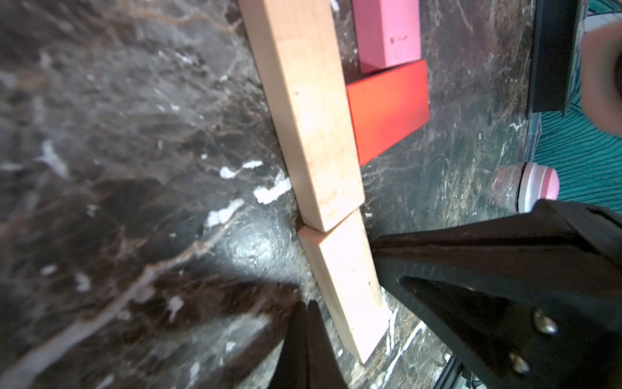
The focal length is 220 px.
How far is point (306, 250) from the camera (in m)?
0.093
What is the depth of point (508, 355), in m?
0.090
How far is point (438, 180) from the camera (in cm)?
17.1
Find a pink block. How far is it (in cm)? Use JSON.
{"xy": [387, 27], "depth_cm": 8.8}
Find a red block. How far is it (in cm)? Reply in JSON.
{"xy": [389, 104], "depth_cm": 9.5}
